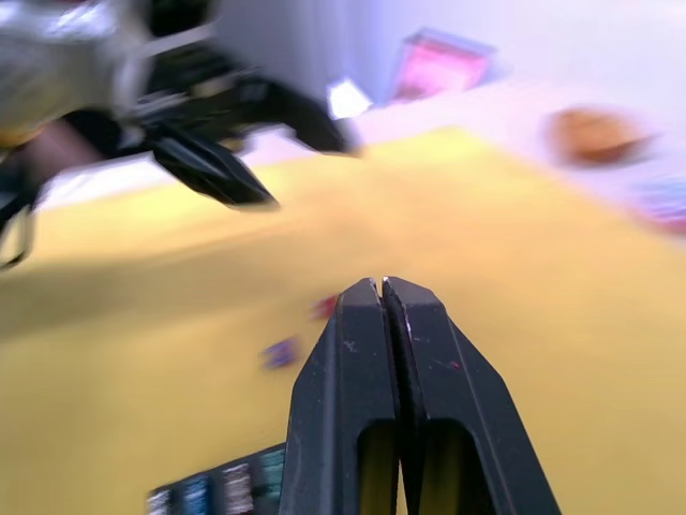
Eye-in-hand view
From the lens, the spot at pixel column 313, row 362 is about 6.9 centimetres away.
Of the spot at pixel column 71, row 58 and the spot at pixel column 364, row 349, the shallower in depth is the spot at pixel column 364, row 349.
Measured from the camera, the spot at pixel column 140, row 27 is 20.3 centimetres away.
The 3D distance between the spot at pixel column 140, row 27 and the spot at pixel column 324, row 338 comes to 20.4 centimetres.
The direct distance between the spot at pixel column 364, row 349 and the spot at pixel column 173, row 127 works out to 18.9 centimetres.
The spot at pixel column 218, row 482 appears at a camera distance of 17.5 centimetres.
